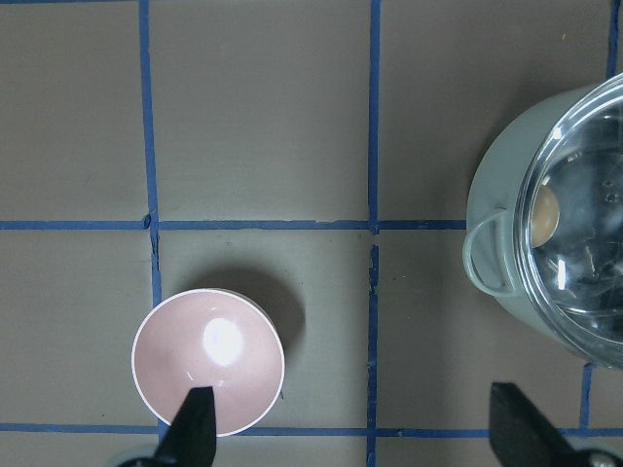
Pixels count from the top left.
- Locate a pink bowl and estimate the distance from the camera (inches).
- [207, 362], 19.7 in
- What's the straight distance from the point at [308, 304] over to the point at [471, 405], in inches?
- 8.6 in
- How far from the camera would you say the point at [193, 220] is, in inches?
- 19.4 in
